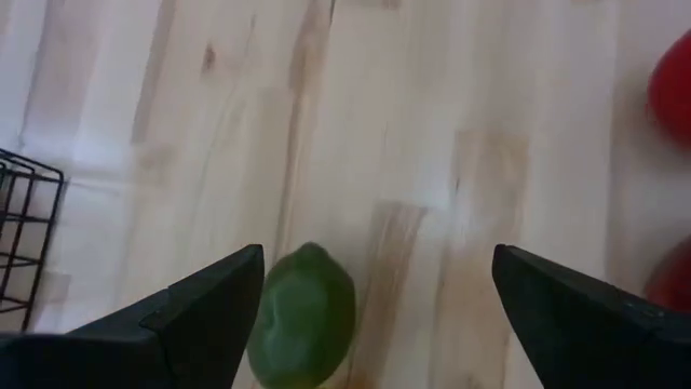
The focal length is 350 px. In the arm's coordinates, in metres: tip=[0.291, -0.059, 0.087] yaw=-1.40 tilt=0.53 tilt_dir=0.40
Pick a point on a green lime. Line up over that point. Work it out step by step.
Green lime: pixel (305, 317)
Going straight down, the gripper lands at: (389, 257)
Gap right in the picture ~ -0.039 m
Gap up in the picture ~ -0.028 m
Picture right, in the arm's axes = (cos(yaw), sin(yaw)) = (cos(-1.40), sin(-1.40)) = (0.170, -0.985)
Picture up, in the arm's axes = (-sin(yaw), cos(yaw)) = (0.985, 0.170)
Move = gap right * picture right + gap up * picture up = -0.039 * (0.170, -0.985) + (-0.028) * (0.985, 0.170) = (-0.034, 0.034) m
New position = tip + move = (0.291, -0.059) + (-0.034, 0.034) = (0.257, -0.025) m
Length of the move = sqrt((-0.034)**2 + 0.034**2) = 0.048 m
Already lined up (within 0.02 m)? 0.048 >= 0.02, so no
